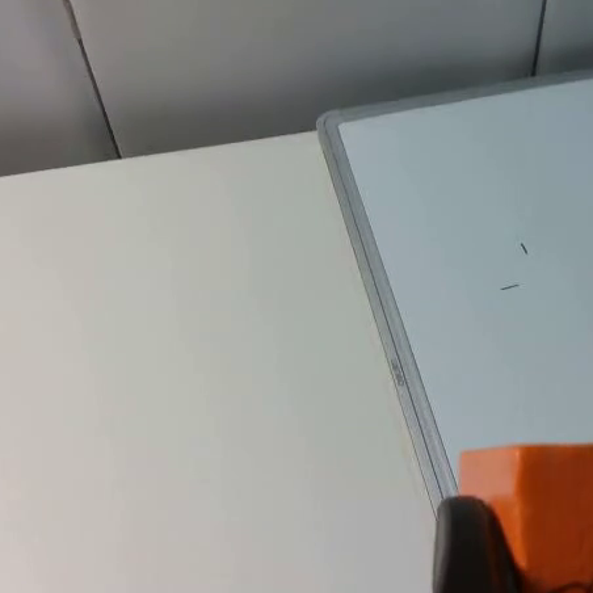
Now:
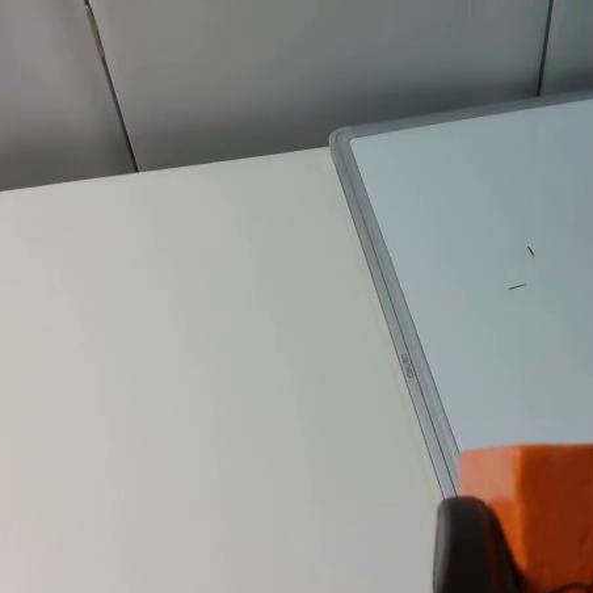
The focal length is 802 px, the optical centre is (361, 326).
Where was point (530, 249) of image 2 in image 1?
[523, 247]
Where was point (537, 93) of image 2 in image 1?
[532, 73]
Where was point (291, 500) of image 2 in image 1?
[279, 515]
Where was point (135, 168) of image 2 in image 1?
[118, 154]
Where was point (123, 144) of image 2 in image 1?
[104, 129]
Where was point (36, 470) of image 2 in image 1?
[19, 483]
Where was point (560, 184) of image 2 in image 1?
[555, 173]
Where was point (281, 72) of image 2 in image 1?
[267, 53]
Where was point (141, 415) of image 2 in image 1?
[125, 424]
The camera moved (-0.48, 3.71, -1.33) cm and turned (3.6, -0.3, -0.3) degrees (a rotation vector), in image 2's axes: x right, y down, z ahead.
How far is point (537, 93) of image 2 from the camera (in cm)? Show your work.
In image 1: (532, 73)
Lens distortion: small
With the camera's turn undone = (532, 73) rotated by (-3.6, 0.3, 0.3) degrees = (535, 128)
Disparity in y = 128 - 93 = 35 px
Pixels from centre = 128 - 326 = -198 px
Depth = (focal length × move down - pixels from centre × move ahead) / disparity = (802 × 3.71 - (-198) × (-1.33)) / 35 = (2975.42 - 263.34) / 35 = 2712.08 / 35 = 77.5 cm
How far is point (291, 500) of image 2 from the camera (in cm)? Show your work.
In image 1: (279, 515)
Lens distortion: small
With the camera's turn undone = (279, 515) rotated by (-3.6, 0.3, 0.3) degrees = (281, 569)
Disparity in y = 569 - 500 = 69 px
Pixels from centre = 569 - 326 = 243 px
Depth = (focal length × move down - pixels from centre × move ahead) / disparity = (802 × 3.71 - 243 × (-1.33)) / 69 = (2975.42 - (-323.19)) / 69 = 3298.61 / 69 = 47.8 cm
